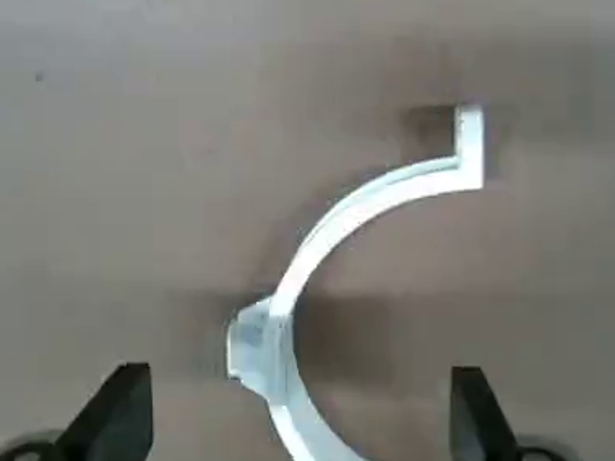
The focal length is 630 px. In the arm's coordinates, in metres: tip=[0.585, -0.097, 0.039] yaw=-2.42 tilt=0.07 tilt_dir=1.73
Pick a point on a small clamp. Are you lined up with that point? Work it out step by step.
Small clamp: at (281, 354)
Spot straight below the gripper: (317, 321)
Offset right in the image ~ -0.010 m
Offset up in the image ~ -0.007 m
Image right, in the arm's axes = (cos(yaw), sin(yaw)) = (cos(-2.42), sin(-2.42)) = (-0.751, -0.661)
Image up, in the arm's axes = (-sin(yaw), cos(yaw)) = (0.661, -0.751)
Move = offset right * image right + offset up * image up = -0.010 * (-0.751, -0.661) + (-0.007) * (0.661, -0.751) = (0.003, 0.012) m
Goal = tip + move = (0.585, -0.097) + (0.003, 0.012) = (0.588, -0.085) m
Length of the move = sqrt(0.003**2 + 0.012**2) = 0.012 m
Lined up (within 0.02 m)? 0.012 < 0.02, so yes
